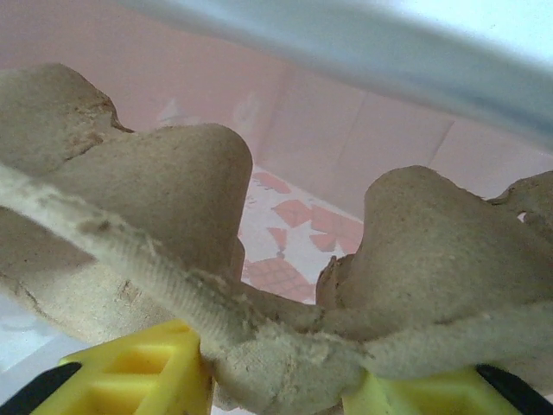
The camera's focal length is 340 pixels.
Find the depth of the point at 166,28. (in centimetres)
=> 31.2 centimetres
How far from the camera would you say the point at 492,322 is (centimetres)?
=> 5.9 centimetres
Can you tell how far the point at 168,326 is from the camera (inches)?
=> 3.2 inches
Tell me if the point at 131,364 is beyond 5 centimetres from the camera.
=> Yes
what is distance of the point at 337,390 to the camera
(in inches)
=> 2.6 inches
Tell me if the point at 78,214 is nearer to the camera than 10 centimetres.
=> Yes
